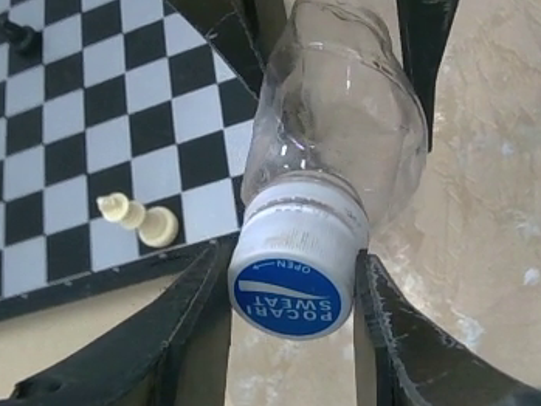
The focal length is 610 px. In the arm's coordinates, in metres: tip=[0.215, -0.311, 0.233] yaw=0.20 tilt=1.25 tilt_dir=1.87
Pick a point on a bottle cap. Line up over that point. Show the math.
Bottle cap: pixel (306, 230)
Spot straight below the gripper: (291, 265)
Offset right in the image ≈ 0.008 m
Offset up in the image ≈ 0.004 m
Image right, in the arm's axes = (cos(yaw), sin(yaw)) = (cos(0.20), sin(0.20)) = (0.980, 0.199)
Image up, in the arm's axes = (-sin(yaw), cos(yaw)) = (-0.199, 0.980)
Move = offset right × image right + offset up × image up = 0.008 × (0.980, 0.199) + 0.004 × (-0.199, 0.980) = (0.007, 0.006) m
New position = tip + move = (0.215, -0.311) + (0.007, 0.006) = (0.222, -0.305) m
Length of the move = √(0.007² + 0.006²) = 0.009 m
Lined up already (within 0.02 m)? 0.009 < 0.02, so yes
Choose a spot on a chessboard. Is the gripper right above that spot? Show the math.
Chessboard: pixel (123, 103)
Spot straight below the gripper: (291, 265)
Offset right in the image ≈ -0.200 m
Offset up in the image ≈ 0.175 m
Image right, in the arm's axes = (cos(yaw), sin(yaw)) = (cos(0.20), sin(0.20)) = (0.980, 0.199)
Image up, in the arm's axes = (-sin(yaw), cos(yaw)) = (-0.199, 0.980)
Move = offset right × image right + offset up × image up = -0.200 × (0.980, 0.199) + 0.175 × (-0.199, 0.980) = (-0.231, 0.132) m
New position = tip + move = (0.215, -0.311) + (-0.231, 0.132) = (-0.016, -0.179) m
Length of the move = √((-0.231)² + 0.132²) = 0.266 m
Lined up (within 0.02 m)? 0.266 ≥ 0.02, so no
